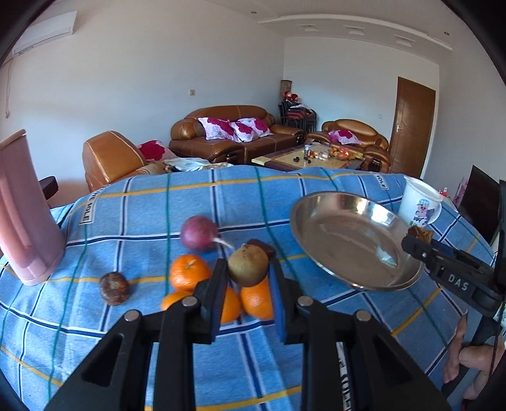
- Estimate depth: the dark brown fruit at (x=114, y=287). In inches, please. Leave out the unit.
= 6.7
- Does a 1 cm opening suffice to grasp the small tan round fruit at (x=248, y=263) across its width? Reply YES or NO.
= NO
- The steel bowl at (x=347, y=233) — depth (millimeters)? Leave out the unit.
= 300
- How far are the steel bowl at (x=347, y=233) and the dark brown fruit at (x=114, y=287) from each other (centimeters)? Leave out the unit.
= 35.0
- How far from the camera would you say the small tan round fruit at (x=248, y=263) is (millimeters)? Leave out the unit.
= 109
